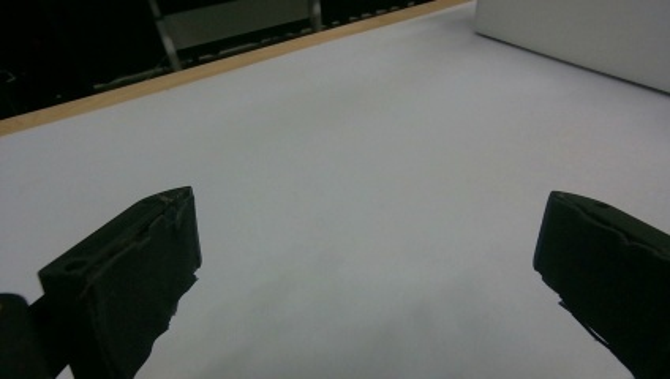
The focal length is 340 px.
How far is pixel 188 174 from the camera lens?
0.266 metres

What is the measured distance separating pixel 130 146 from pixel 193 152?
0.064m

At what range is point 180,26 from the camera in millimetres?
1496

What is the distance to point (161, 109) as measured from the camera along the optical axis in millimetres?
348

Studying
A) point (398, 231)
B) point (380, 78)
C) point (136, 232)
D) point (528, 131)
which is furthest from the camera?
point (380, 78)

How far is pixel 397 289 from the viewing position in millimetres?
183

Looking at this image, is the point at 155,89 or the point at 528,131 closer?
the point at 528,131

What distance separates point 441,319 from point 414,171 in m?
0.115

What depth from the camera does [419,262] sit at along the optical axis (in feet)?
0.638

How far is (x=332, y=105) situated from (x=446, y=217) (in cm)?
16.9

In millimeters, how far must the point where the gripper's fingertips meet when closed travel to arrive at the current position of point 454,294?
96

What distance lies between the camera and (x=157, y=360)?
0.161 metres

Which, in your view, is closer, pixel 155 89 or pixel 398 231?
pixel 398 231

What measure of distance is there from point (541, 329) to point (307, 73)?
331mm

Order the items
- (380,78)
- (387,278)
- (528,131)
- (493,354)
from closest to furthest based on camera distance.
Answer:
1. (493,354)
2. (387,278)
3. (528,131)
4. (380,78)

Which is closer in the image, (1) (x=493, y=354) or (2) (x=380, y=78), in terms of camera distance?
(1) (x=493, y=354)

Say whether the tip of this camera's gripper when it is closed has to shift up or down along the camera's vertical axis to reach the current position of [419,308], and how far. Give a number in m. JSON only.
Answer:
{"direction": "down", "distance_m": 0.053}

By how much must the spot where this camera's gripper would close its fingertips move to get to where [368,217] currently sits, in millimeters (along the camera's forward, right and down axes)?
(109, 12, 10)

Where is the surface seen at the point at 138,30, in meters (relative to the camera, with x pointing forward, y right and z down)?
(1.821, -1.053, -0.854)

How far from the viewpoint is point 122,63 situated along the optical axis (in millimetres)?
1878

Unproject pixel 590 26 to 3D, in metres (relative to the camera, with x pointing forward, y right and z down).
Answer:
(0.337, 0.252, -0.163)

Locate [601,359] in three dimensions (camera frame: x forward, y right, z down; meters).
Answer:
(0.152, 0.119, 0.076)

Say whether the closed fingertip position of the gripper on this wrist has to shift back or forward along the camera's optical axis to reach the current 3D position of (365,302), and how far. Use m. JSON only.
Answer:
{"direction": "forward", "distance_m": 0.065}

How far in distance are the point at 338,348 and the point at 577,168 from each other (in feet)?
0.701

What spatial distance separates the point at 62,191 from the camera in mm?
259

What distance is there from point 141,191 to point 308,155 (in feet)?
0.420

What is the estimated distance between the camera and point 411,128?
0.972 feet
